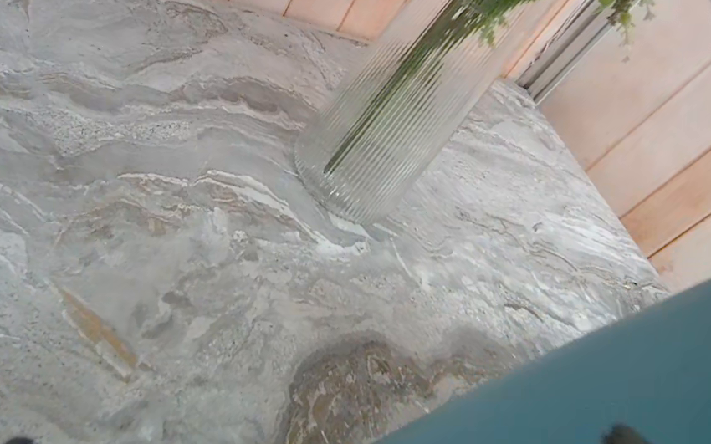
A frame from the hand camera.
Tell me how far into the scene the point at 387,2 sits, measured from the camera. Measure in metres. Depth: 0.607 metres.
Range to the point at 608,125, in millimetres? That's 758 millimetres.
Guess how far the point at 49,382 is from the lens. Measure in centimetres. The camera is 23.7 centimetres from the point at 49,382.
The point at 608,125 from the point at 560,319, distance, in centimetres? I'd say 37.6 centimetres.
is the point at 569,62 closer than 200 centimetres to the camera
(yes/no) yes
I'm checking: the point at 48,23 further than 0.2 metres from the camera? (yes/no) yes
